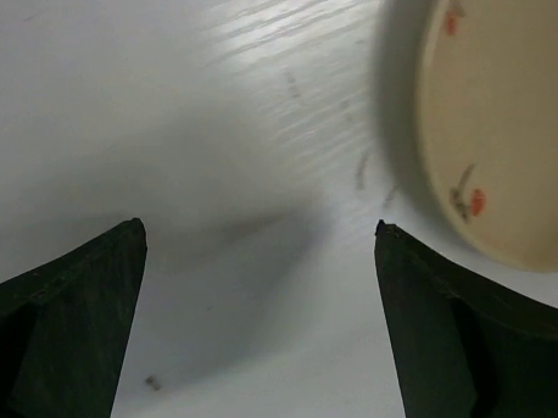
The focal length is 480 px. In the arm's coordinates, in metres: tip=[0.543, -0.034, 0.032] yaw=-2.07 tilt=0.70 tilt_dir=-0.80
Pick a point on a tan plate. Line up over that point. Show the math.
Tan plate: at (540, 95)
Spot straight below the gripper: (250, 220)
Gap right in the picture ≈ 0.114 m
Gap up in the picture ≈ 0.039 m
Picture right, in the arm's axes = (cos(yaw), sin(yaw)) = (cos(-2.07), sin(-2.07)) = (-0.479, -0.878)
Picture up, in the arm's axes = (-sin(yaw), cos(yaw)) = (0.878, -0.479)
Move = gap right × picture right + gap up × picture up = 0.114 × (-0.479, -0.878) + 0.039 × (0.878, -0.479) = (-0.020, -0.119) m
Target = tip + move = (0.543, -0.034) + (-0.020, -0.119) = (0.523, -0.153) m
Distance to move = √((-0.020)² + (-0.119)²) = 0.121 m
Already lined up (within 0.02 m)? 0.121 ≥ 0.02, so no
